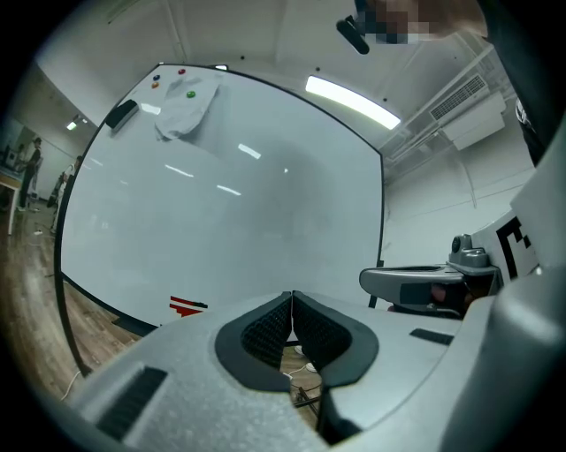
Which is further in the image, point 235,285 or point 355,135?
point 355,135

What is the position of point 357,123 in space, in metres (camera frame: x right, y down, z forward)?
(0.976, -1.455, 1.476)

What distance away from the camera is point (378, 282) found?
0.375 feet

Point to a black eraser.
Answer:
(120, 114)

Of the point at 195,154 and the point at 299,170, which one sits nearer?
the point at 195,154

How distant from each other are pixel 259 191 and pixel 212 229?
15.4 centimetres

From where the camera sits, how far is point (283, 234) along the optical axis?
36.5cm

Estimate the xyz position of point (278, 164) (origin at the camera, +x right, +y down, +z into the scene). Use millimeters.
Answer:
(-29, -182, 372)

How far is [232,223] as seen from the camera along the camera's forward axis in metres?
0.31

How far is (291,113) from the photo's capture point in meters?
0.41

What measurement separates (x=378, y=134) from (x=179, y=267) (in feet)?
8.24

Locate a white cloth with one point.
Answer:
(186, 110)

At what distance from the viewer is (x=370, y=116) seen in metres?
1.18

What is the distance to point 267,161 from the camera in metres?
0.36

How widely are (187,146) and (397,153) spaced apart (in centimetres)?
285.5

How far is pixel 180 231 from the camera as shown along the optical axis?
0.27 m

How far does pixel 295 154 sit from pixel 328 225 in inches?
9.96

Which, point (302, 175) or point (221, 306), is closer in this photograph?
point (221, 306)

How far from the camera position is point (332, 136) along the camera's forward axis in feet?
1.55
